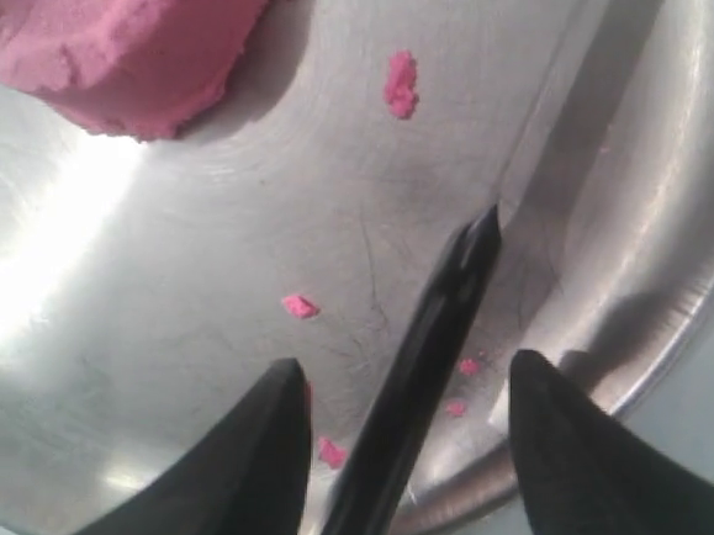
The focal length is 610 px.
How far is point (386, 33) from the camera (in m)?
0.137
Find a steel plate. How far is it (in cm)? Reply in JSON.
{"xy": [620, 122], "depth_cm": 13.3}
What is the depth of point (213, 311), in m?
0.147
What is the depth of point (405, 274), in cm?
14.1
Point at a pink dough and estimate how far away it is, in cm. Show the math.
Pixel: (401, 98)
Opposite edges: (400, 51), (400, 117)
Apparent size = 117 − 51 = 66 px
Physical size ≈ 1.5 cm
Distance from the camera = focal length × physical size ÷ apparent size = 610 × 1.5 ÷ 66 = 13.9 cm
